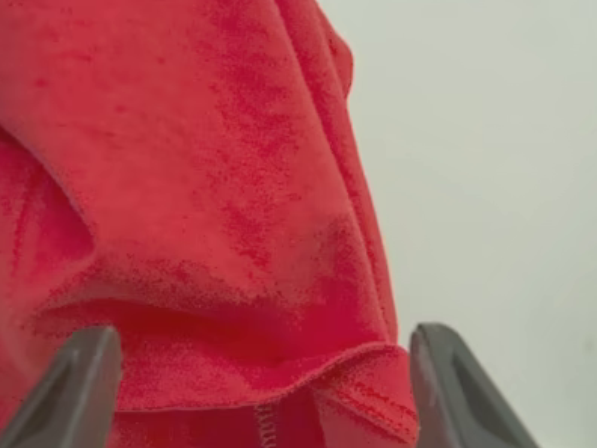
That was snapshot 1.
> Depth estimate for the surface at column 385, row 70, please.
0.613 m.
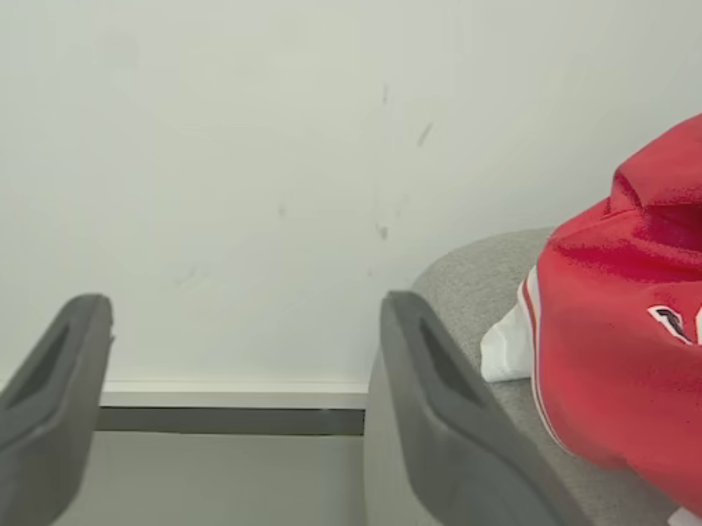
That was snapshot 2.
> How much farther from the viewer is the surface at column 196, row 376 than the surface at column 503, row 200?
0.095 m.
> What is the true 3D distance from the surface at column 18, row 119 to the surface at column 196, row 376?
0.300 m.
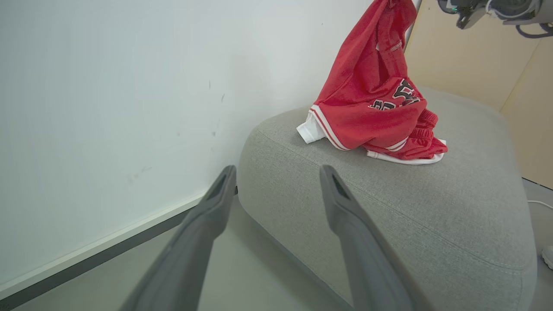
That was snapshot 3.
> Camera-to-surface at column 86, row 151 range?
0.357 m.
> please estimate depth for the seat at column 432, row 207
0.293 m.
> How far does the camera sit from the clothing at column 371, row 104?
0.342 m.
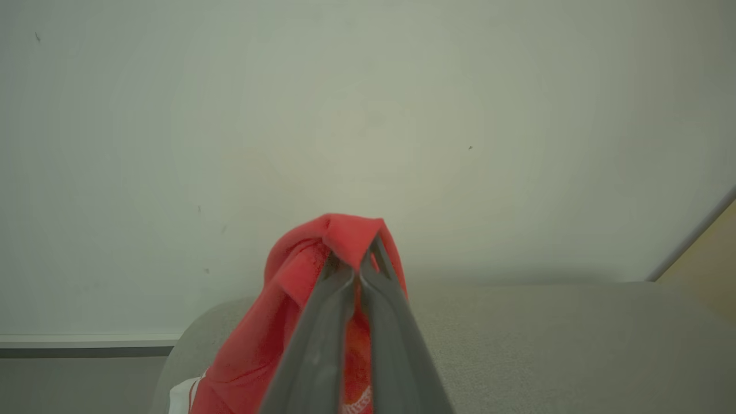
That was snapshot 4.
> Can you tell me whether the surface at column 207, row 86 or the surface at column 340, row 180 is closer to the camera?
The surface at column 207, row 86.
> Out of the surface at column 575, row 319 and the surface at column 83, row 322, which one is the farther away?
The surface at column 83, row 322.
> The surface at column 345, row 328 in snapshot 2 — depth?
0.653 m.
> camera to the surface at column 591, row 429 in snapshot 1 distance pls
0.608 m.
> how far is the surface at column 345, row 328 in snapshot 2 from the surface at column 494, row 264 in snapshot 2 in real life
0.255 m.
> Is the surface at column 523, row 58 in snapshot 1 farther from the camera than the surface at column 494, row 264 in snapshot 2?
Yes.
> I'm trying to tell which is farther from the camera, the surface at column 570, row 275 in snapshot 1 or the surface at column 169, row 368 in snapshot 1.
The surface at column 570, row 275 in snapshot 1.
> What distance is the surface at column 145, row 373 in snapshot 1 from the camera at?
0.140 m.
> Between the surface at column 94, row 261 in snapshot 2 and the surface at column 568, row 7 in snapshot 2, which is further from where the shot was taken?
The surface at column 94, row 261 in snapshot 2.
